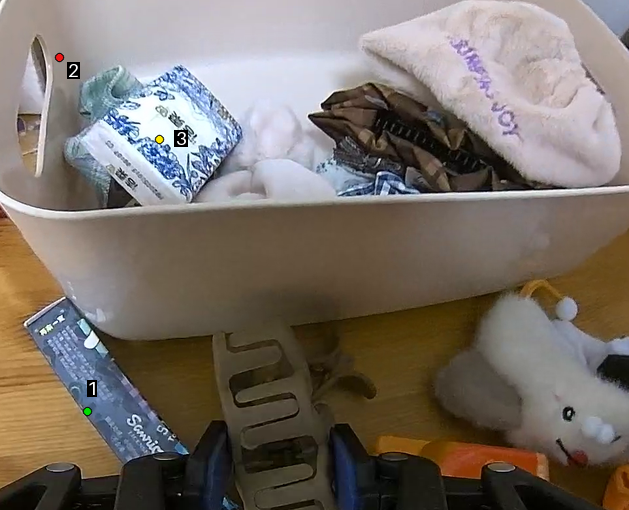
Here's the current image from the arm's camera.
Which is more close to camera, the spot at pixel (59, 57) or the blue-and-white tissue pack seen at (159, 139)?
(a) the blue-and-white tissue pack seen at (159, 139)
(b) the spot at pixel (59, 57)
a
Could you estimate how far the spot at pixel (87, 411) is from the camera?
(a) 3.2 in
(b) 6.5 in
b
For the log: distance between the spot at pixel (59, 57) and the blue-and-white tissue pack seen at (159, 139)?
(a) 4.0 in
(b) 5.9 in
a
